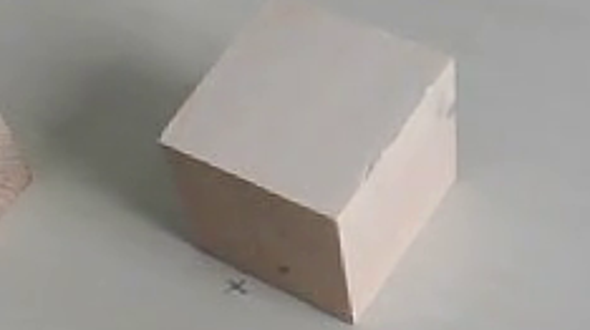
Q: Could you tell me the width of the grained light-wood cube at (316, 142)?
[A] 155 millimeters
[B] 75 millimeters
[C] 108 millimeters
[D] 223 millimeters
A: [C] 108 millimeters
